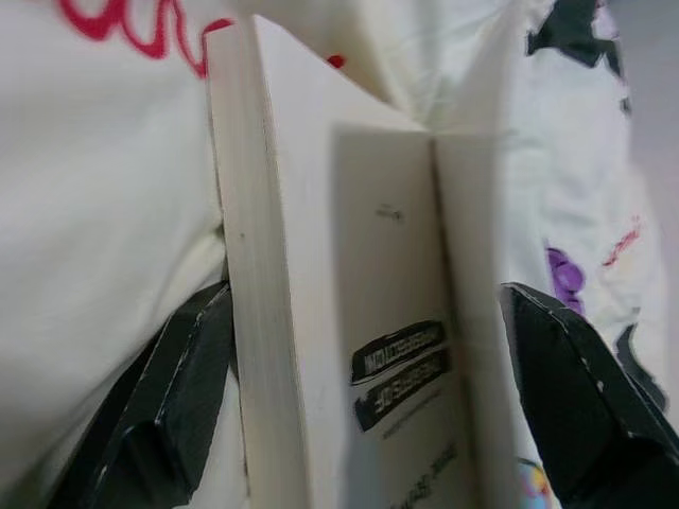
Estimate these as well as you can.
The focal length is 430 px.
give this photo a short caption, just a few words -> gripper around an open book on printed fabric
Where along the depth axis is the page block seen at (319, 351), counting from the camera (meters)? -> ~0.100 m
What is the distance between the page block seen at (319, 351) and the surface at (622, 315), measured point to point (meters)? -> ~0.490 m
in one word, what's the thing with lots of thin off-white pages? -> book
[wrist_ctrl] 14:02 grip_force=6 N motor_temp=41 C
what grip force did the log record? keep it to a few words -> 6 N
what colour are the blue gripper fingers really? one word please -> black
